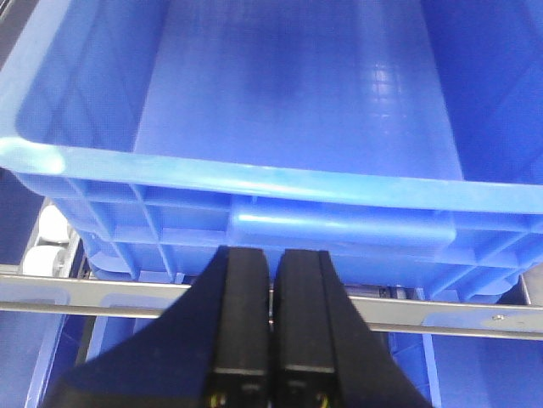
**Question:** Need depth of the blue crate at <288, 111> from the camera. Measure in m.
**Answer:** 0.412 meters.

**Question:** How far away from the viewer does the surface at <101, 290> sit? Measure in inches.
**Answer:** 12.5 inches.

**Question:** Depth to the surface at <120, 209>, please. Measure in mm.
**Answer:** 233 millimeters.

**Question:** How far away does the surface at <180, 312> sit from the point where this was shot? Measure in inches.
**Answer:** 3.4 inches.

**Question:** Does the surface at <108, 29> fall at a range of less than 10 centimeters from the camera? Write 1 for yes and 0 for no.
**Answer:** 0

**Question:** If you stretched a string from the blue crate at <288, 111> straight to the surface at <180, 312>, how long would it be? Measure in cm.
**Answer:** 34.4 centimeters.

